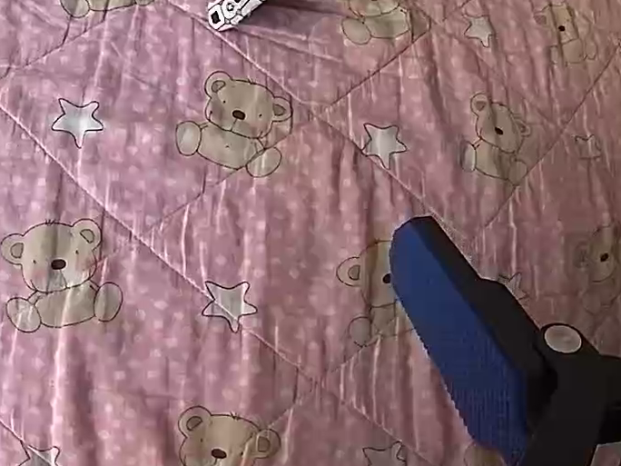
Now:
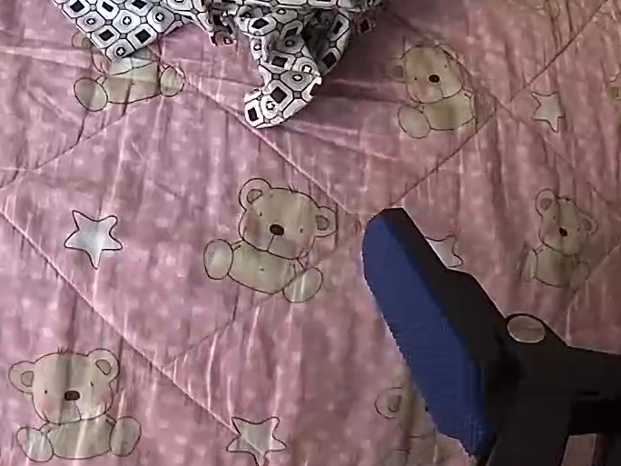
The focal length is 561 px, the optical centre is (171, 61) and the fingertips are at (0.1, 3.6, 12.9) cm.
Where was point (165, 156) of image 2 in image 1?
[140, 53]
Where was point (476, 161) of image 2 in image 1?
[413, 66]
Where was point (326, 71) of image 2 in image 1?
out of view
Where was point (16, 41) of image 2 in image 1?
out of view
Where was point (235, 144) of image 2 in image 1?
[200, 44]
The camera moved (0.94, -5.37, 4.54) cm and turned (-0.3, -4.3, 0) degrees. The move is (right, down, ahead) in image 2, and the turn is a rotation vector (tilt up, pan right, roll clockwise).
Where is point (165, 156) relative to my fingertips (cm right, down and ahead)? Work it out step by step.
Match in image 1: (140, 53)
Lens distortion: small
Corrected for the turn = (140, 53) rotated by (0.3, 4.3, 0) degrees = (182, 50)
Disparity in y = 50 - 156 = -106 px
Pixels from centre = 50 - 61 = -11 px
Depth = (focal length × move down - pixels from centre × move ahead) / disparity = (561 × (-5.37) - (-11) × 4.54) / (-106) = (-3012.57 - (-49.94)) / (-106) = -2962.63 / (-106) = 27.9 cm
Right of the camera = (x - centre x) × depth / focal length = (165 - 171) × 27.9 / 561 = -0.3 cm
Down from the camera = (y - centre y) × depth / focal length = (156 - 61) × 27.9 / 561 = 4.7 cm
Offset = (right, down, depth) - fingertips = (-0.3, 4.7, 27.9) - (0.1, 3.6, 12.9) = (-0.4, 1.1, 15.0) cm
Between the fingers? no
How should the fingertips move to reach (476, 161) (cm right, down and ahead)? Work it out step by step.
Match in image 1: (413, 66)
Lens distortion: too large to triangulate
Estimated depth ≈ 27.3 cm
Right of the camera ≈ 16.8 cm
Down from the camera ≈ 5.5 cm
Offset = (right, down, depth) - fingertips = (16.8, 5.5, 27.3) - (0.1, 3.6, 12.9) = (16.7, 1.9, 14.4) cm
Between the fingers? no
